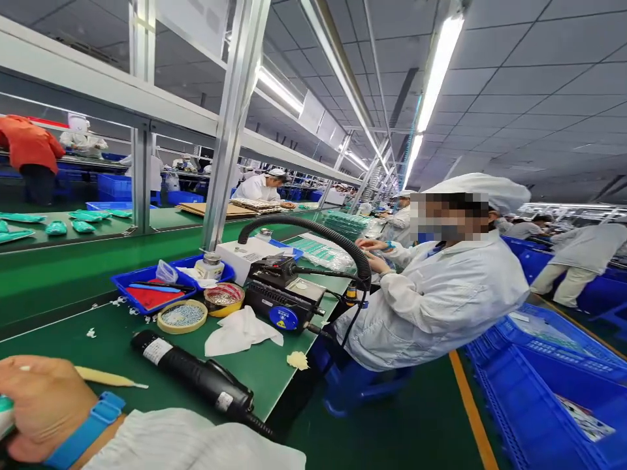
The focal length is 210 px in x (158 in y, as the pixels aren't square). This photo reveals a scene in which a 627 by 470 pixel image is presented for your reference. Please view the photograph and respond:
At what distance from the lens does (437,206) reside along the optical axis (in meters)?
1.20

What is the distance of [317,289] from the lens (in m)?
0.44

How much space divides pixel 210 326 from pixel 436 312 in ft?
1.99

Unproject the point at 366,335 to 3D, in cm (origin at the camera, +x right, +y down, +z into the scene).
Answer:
(18.0, 49.6, 83.2)

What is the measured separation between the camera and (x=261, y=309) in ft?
1.36

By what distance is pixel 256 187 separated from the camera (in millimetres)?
1811

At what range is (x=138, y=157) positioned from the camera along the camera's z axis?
50.6 cm

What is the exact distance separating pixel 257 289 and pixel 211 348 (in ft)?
0.49

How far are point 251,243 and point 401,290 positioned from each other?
20.67 inches

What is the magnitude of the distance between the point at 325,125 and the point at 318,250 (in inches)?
54.77

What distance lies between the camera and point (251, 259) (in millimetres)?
499

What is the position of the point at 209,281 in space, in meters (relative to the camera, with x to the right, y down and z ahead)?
(-0.229, 0.136, 0.415)

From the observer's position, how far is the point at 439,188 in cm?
67.9

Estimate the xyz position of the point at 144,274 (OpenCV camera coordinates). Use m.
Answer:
(-0.352, 0.110, 0.365)

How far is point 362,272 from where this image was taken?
0.48 metres

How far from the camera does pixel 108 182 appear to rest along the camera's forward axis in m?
2.29

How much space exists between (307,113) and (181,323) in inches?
61.38
